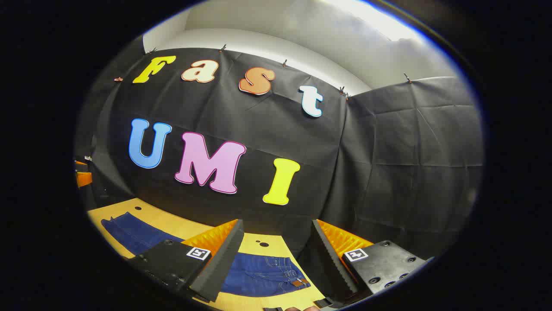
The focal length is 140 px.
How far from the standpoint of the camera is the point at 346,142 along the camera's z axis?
87.9 centimetres

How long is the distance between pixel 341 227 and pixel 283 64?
4.254 ft

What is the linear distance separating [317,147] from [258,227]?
67.3 cm

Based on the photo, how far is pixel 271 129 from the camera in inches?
28.32

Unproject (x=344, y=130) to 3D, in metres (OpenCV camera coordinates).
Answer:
(0.501, -0.241, 0.917)

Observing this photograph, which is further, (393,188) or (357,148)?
(357,148)

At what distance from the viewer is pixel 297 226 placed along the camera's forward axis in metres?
0.830

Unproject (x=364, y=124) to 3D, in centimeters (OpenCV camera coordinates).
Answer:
(59.4, -26.3, 77.1)

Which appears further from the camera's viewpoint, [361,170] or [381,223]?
[361,170]

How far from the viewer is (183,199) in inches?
24.33

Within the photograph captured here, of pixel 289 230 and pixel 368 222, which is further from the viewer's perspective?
pixel 289 230

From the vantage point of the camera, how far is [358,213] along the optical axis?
65.0 cm

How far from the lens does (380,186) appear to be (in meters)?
0.590

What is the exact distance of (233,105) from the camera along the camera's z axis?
651 mm

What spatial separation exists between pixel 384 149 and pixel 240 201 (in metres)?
0.891

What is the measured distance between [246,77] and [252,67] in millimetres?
117

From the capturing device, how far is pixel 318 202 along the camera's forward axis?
2.806ft

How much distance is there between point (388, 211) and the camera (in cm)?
49.2

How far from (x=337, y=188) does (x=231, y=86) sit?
96.5 cm

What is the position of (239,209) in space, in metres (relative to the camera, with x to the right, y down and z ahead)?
(-0.208, 0.325, 0.711)

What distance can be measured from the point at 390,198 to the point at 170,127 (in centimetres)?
124.3
